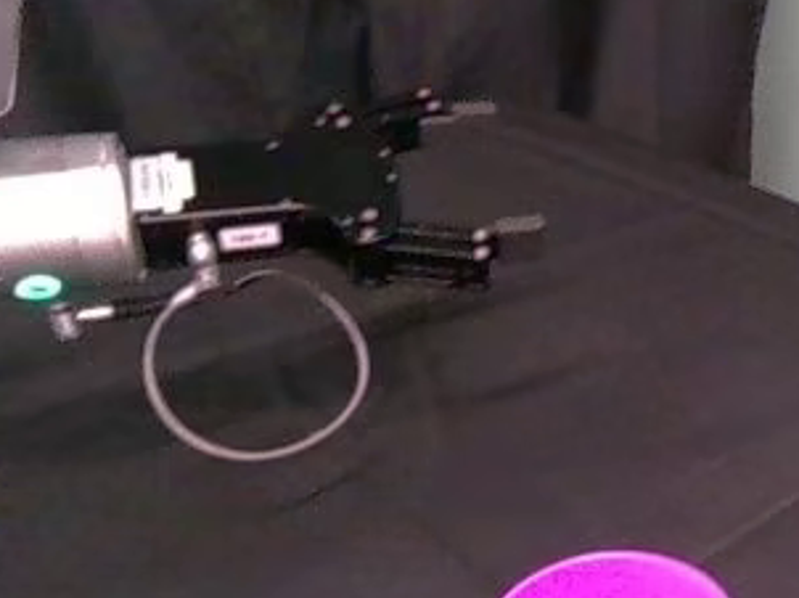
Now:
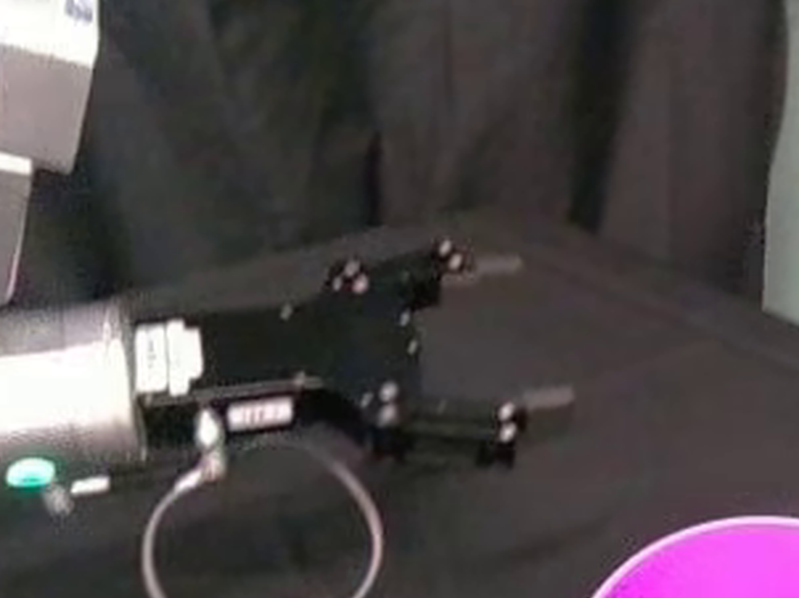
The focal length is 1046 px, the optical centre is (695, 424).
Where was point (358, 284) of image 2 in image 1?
[340, 121]
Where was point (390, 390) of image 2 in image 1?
[370, 214]
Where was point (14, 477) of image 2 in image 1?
[23, 289]
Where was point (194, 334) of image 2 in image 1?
[186, 164]
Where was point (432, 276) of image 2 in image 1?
[412, 118]
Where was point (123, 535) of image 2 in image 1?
[129, 380]
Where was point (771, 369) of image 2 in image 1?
[748, 234]
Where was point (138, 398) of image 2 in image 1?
[135, 216]
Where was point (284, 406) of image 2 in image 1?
[272, 229]
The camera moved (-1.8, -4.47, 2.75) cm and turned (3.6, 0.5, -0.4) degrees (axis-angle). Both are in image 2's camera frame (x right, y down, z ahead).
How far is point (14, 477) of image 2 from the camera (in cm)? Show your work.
Match in image 1: (23, 289)
Lens distortion: too large to triangulate
Estimated depth ≈ 34.3 cm
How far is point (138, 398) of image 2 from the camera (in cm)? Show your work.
Match in image 1: (135, 216)
Lens distortion: small
With the camera's turn undone = (135, 216) rotated by (-3.6, -0.5, 0.4) degrees = (130, 279)
Disparity in y = 279 − 398 = -119 px
Pixels from centre = 279 − 424 = -145 px
Depth = (focal length × move down − pixels from centre × move ahead) ÷ disparity = (1046 × (-4.47) − (-145) × 2.75) ÷ (-119) = (-4675.62 − (-398.75)) ÷ (-119) = -4276.87 ÷ (-119) = 35.9 cm
